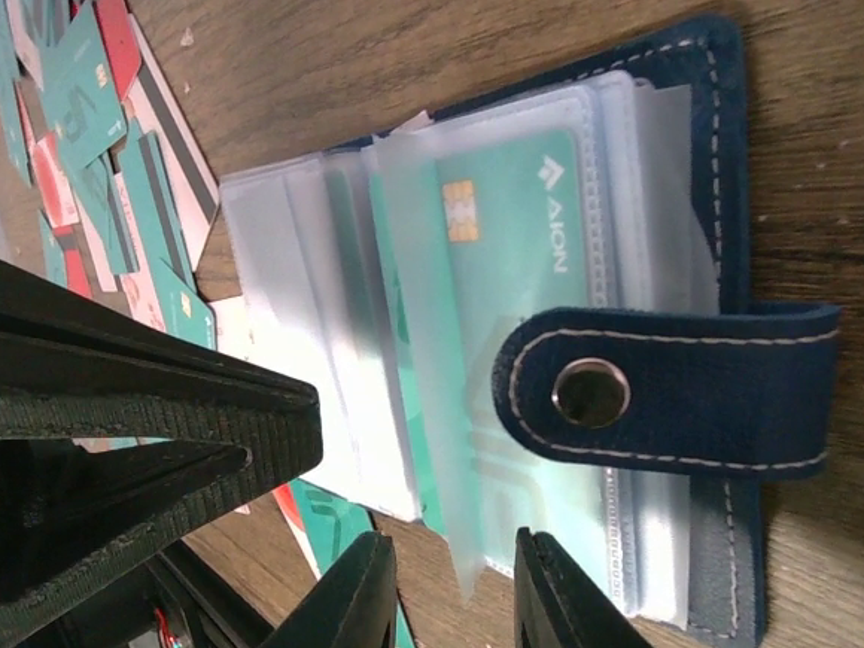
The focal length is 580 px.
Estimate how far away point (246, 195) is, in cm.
16.0
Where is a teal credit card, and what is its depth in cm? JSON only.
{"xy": [513, 206], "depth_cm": 9.8}
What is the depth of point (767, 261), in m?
0.084
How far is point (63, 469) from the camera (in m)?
0.129
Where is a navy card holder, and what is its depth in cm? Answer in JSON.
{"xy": [711, 399], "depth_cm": 7.2}
